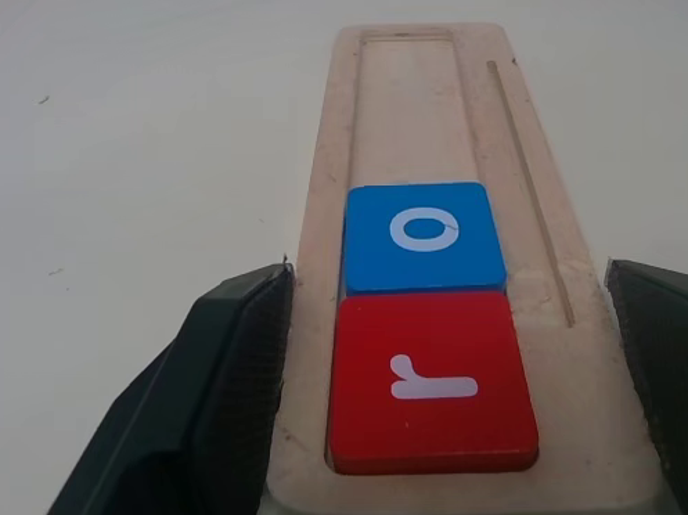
How wide is the blue block at pixel 415,237 from the gripper's point of view, in cm? Tell me briefly.
=> Approximately 3.1 cm.
What's the distance from my viewpoint to the blue block at pixel 415,237, in cm? Answer in a sentence.
=> That's 11.3 cm.
